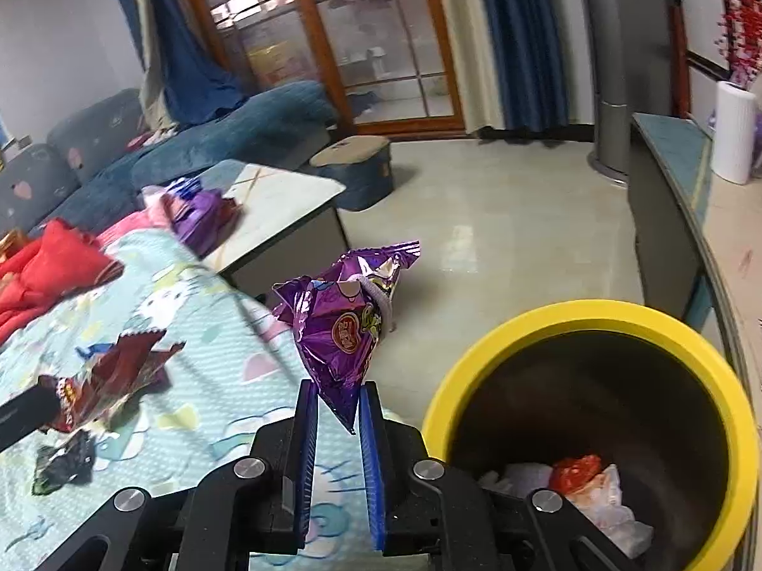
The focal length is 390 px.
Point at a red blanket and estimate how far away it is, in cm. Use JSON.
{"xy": [61, 263], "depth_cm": 48.5}
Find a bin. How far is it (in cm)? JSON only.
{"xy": [620, 383], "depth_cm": 28.9}
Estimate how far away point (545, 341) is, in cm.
29.8
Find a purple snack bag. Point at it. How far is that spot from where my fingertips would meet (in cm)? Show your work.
Where the fingertips would meet: pixel (340, 405), depth ≈ 12.9 cm
Purple snack bag: pixel (339, 314), depth ≈ 11.3 cm
Ahead = object depth - fingertip depth = 11.3 - 12.9 = -1.6 cm
Right of the fingertips ≈ -0.1 cm
Down from the fingertips ≈ -3.2 cm
Distance = √(ahead² + right² + down²) = √((-1.6)² + (-0.1)² + (-3.2)²) = 3.6 cm
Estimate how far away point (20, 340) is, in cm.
45.4
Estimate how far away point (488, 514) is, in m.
0.06
